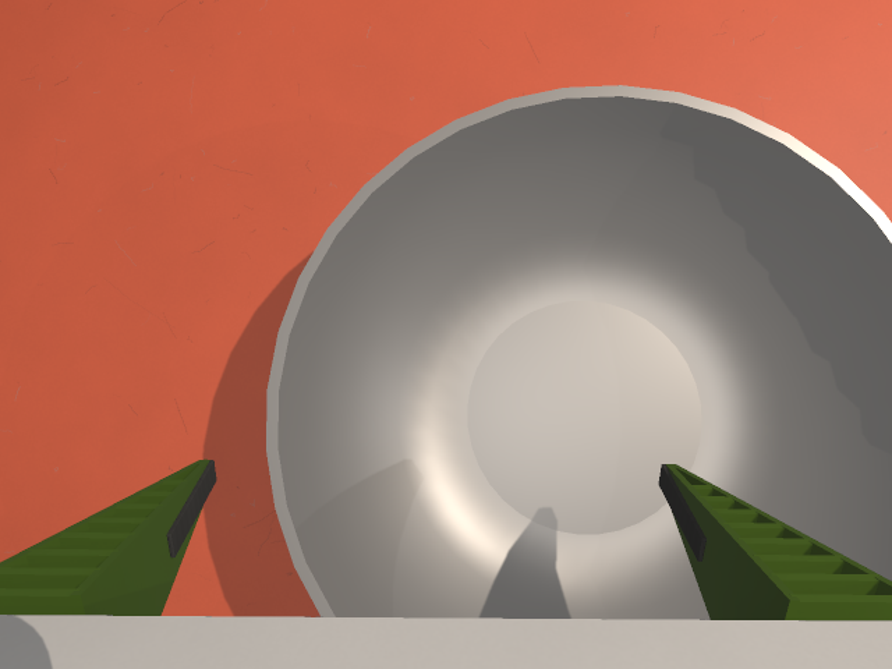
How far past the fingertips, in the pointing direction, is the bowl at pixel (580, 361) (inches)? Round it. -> 2in
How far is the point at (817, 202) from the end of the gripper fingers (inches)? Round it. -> 5in
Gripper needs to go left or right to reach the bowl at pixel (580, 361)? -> Right
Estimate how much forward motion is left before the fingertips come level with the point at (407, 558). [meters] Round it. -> 0.01m
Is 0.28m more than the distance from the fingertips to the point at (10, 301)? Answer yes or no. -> Yes
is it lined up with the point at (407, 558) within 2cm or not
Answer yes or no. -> No
